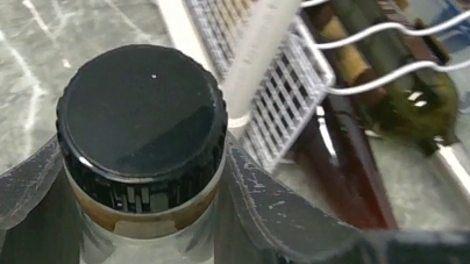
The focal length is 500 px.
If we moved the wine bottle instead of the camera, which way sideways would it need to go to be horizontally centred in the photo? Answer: Left.
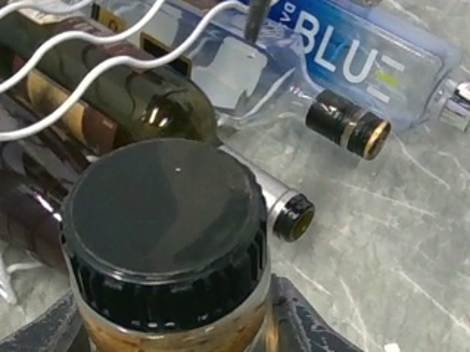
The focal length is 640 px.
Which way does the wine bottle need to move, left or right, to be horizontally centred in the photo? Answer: Right.
